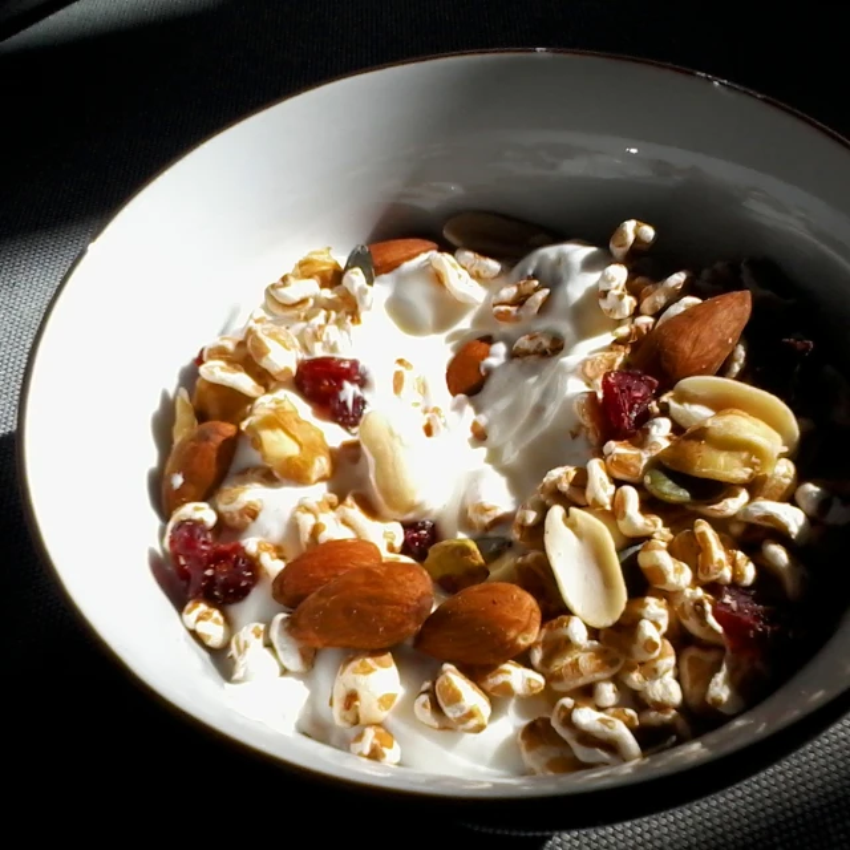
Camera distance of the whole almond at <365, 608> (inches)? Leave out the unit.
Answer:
8.8
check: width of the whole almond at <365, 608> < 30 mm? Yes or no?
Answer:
yes
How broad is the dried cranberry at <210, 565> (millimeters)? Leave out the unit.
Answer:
11
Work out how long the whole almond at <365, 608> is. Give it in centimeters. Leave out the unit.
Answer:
2.3
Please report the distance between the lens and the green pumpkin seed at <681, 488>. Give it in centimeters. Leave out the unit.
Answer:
23.5
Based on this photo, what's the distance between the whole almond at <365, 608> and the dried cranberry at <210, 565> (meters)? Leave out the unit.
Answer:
0.030
